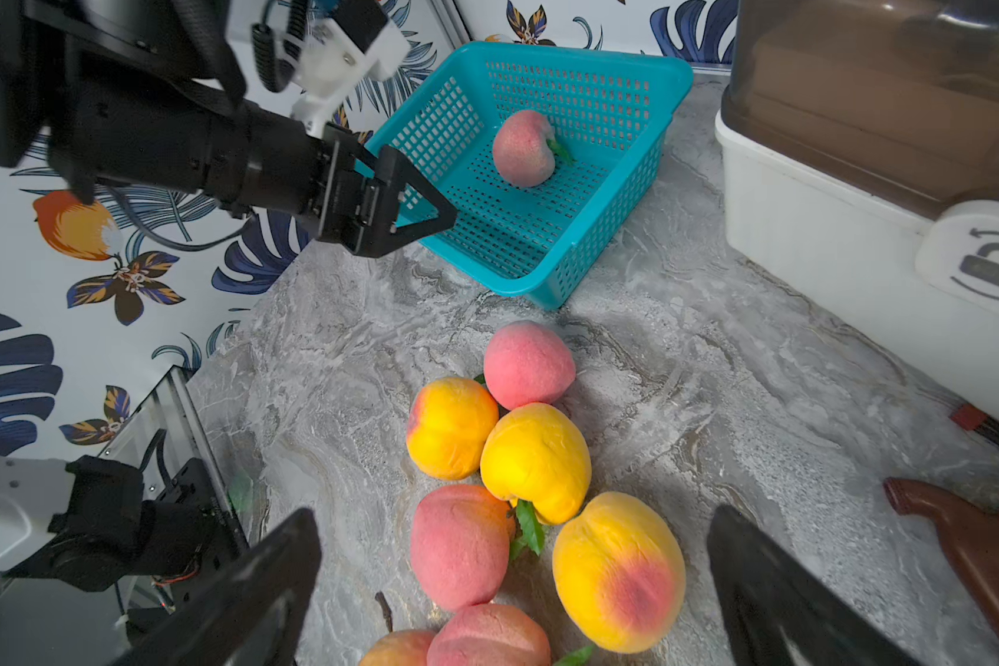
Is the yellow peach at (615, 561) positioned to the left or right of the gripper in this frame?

Right for the yellow peach at (615, 561).

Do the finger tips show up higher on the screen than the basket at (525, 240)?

No.

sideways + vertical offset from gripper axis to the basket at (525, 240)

The in-plane displacement from the gripper axis to the basket at (525, 240) amounts to 0.5 cm right and 5.8 cm down.

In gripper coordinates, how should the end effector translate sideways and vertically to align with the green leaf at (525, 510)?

It's 0.4 cm right and 15.4 cm down in the gripper's frame.

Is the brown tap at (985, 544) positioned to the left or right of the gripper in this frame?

Right for the brown tap at (985, 544).

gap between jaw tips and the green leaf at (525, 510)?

Estimated at 19.8 cm.

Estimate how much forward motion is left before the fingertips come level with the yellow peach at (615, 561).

Looks like 8.0 cm.

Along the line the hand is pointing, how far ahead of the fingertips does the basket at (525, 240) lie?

Close to 39.0 cm.

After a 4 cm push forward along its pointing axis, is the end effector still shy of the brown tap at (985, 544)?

yes

